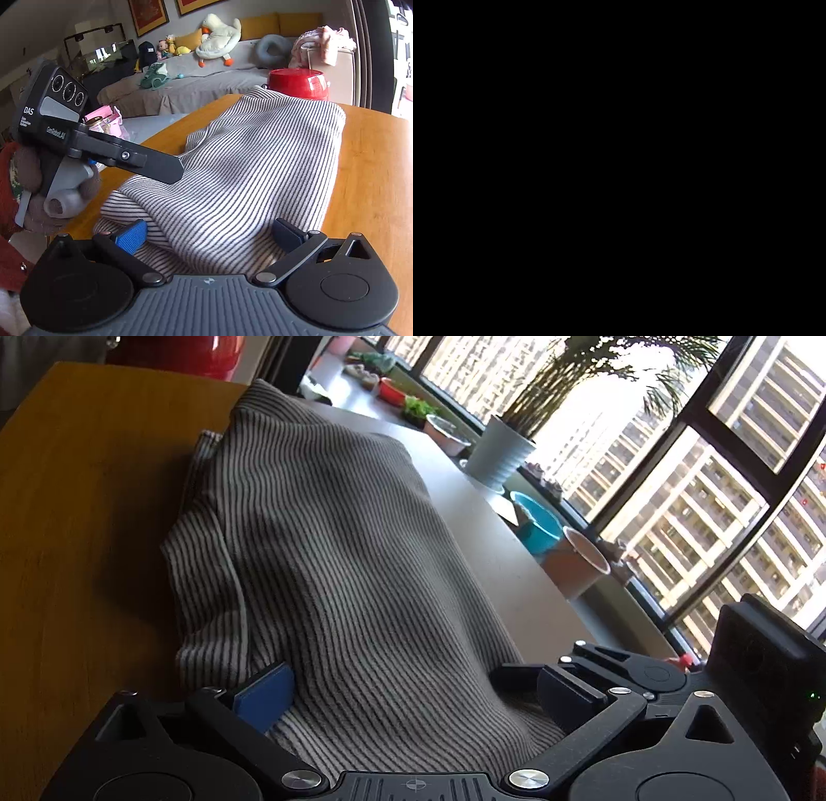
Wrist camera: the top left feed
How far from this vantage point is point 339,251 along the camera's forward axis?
63 millimetres

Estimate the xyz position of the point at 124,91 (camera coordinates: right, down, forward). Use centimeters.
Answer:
(-103.0, -97.5, 213.4)

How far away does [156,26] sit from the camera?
6.662 ft

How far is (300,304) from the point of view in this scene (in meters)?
0.04

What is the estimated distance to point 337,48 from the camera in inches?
23.82

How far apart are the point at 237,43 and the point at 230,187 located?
174.1 cm

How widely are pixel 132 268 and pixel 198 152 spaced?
182mm

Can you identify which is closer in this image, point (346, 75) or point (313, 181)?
point (313, 181)

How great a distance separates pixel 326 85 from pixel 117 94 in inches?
88.62

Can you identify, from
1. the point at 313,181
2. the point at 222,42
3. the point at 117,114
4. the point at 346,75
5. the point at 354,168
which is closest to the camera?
the point at 313,181

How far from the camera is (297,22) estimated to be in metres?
1.14

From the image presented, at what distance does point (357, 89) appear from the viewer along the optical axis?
0.71m

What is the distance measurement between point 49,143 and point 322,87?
0.77 metres

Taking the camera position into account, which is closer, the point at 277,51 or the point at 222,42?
the point at 277,51

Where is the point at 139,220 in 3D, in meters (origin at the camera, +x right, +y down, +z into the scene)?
(-0.045, 0.035, 0.121)

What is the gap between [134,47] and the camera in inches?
94.65

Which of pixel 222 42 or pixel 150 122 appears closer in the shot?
pixel 150 122

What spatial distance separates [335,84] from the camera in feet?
2.32

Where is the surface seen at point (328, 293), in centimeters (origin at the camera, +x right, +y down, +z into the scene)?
(3.7, 3.8, 4.1)

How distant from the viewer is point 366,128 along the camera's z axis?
0.26 m

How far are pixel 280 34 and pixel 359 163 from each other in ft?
5.42

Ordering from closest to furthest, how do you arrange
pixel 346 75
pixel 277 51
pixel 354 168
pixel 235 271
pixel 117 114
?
pixel 235 271 < pixel 354 168 < pixel 346 75 < pixel 117 114 < pixel 277 51

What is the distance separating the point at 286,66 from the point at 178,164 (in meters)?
1.50
